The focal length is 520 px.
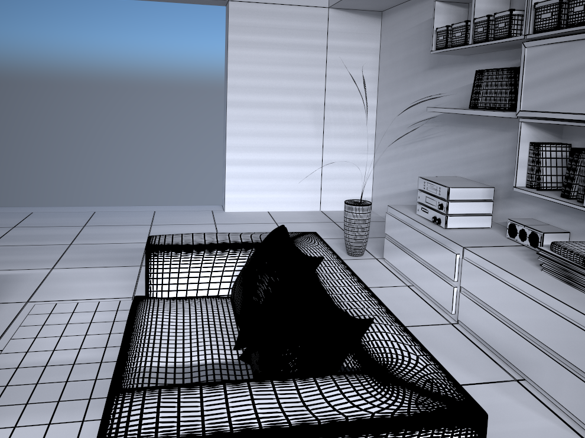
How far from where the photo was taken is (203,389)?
4.34 ft

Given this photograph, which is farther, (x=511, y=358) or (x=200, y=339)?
(x=511, y=358)

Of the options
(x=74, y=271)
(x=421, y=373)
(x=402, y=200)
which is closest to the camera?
(x=421, y=373)

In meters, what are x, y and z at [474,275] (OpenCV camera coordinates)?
(0.97, 0.30, 2.85)

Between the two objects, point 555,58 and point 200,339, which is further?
point 555,58

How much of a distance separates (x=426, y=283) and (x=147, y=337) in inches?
76.3

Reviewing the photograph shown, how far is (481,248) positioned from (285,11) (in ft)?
11.4

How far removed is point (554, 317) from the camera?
2251 mm

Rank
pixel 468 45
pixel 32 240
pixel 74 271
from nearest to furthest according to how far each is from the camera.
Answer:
pixel 468 45 < pixel 74 271 < pixel 32 240

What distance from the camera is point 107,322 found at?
2.93 m

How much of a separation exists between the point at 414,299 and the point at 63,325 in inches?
81.9

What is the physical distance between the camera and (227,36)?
17.4 feet

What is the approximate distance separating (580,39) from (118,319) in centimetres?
276

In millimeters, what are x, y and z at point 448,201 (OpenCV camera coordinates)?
(993, -113, 3320)

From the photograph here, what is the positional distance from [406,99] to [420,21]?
74cm

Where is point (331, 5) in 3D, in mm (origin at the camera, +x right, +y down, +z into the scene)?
(407, -2237, 5259)

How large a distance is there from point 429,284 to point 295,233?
3.61 ft

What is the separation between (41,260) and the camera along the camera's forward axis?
153 inches

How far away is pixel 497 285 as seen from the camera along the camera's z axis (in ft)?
8.68

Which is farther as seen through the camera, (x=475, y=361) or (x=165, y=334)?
(x=475, y=361)

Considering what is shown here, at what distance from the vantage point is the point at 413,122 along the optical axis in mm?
4812

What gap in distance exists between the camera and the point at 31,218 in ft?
16.7

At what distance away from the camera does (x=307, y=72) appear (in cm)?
547
